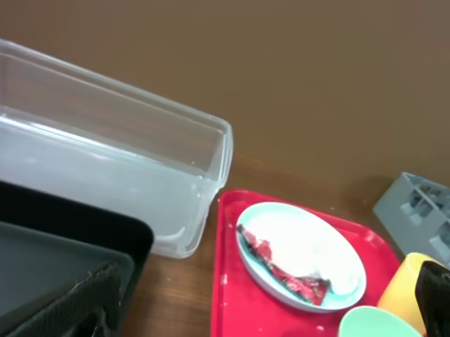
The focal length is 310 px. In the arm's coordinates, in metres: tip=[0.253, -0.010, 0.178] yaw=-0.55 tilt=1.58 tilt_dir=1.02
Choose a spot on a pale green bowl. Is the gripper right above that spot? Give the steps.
Pale green bowl: at (367, 322)
Going straight down, the gripper lands: below the image
Gap right in the image: about 0.177 m
Gap up in the image: about 0.142 m
Image right, in the arm's axes = (cos(yaw), sin(yaw)) = (cos(-0.55), sin(-0.55)) = (0.853, -0.523)
Image up, in the arm's axes = (-sin(yaw), cos(yaw)) = (0.523, 0.853)
Move = gap right * image right + gap up * image up = 0.177 * (0.853, -0.523) + 0.142 * (0.523, 0.853) = (0.225, 0.029) m
New position = tip + move = (0.253, -0.010) + (0.225, 0.029) = (0.478, 0.019) m
Distance to move = sqrt(0.225^2 + 0.029^2) = 0.227 m
Lined up (within 0.02 m)? 0.227 >= 0.02, so no
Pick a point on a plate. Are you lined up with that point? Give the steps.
Plate: at (301, 221)
Going straight down, the gripper lands: below the image
Gap right in the image: about 0.128 m
Gap up in the image: about 0.323 m
Image right, in the arm's axes = (cos(yaw), sin(yaw)) = (cos(-0.55), sin(-0.55)) = (0.853, -0.523)
Image up, in the arm's axes = (-sin(yaw), cos(yaw)) = (0.523, 0.853)
Move = gap right * image right + gap up * image up = 0.128 * (0.853, -0.523) + 0.323 * (0.523, 0.853) = (0.278, 0.209) m
New position = tip + move = (0.253, -0.010) + (0.278, 0.209) = (0.531, 0.199) m
Distance to move = sqrt(0.278^2 + 0.209^2) = 0.348 m
Lined up (within 0.02 m)? 0.348 >= 0.02, so no
